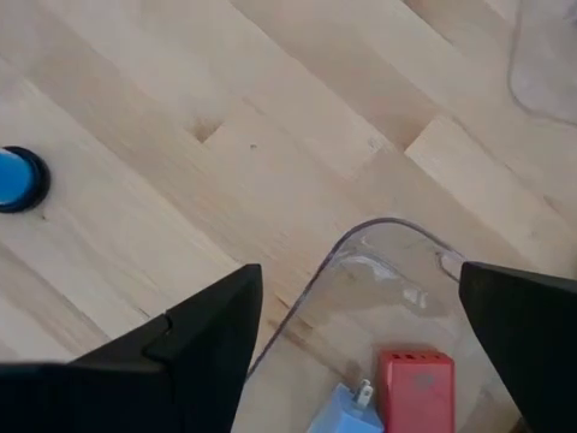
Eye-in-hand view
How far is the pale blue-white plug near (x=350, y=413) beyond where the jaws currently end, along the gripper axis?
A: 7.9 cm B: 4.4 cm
A
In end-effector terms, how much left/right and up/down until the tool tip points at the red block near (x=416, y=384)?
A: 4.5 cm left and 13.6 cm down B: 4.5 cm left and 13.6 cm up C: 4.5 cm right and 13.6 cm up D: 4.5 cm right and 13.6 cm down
D
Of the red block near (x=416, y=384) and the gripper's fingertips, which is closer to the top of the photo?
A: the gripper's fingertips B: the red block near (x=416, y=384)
A
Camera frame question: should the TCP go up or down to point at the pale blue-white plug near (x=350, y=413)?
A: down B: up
A
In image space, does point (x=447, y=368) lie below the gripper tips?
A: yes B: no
A
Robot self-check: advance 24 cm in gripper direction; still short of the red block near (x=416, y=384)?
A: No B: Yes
A
